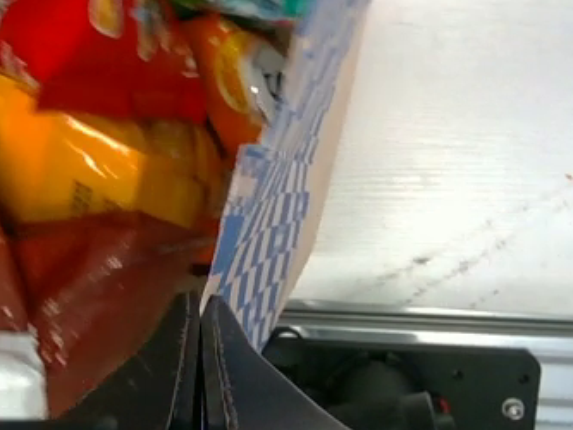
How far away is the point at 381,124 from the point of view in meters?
0.42

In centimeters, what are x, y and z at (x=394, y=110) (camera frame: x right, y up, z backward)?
(6.3, 6.2, -41.4)

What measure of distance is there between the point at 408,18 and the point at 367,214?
0.388 feet

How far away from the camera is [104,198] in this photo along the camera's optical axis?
0.669 ft

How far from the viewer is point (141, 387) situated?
8.8 centimetres

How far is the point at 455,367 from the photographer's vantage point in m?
0.45

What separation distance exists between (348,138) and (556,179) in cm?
12.3

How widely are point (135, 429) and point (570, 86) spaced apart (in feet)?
1.27

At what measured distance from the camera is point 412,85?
1.346 feet

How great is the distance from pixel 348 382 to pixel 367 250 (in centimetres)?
8.3

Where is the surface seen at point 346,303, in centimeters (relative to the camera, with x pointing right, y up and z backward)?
(3.8, -5.7, -44.3)

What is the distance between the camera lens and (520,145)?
1.358 ft

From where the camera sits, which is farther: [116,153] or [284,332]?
[284,332]

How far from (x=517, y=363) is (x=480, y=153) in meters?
0.14

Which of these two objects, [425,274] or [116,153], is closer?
[116,153]

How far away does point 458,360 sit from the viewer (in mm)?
444

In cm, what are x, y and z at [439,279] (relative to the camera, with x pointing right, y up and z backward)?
(9.4, -4.0, -43.6)

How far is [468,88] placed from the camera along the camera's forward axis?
1.340ft

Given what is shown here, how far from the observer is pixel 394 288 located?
0.44 m
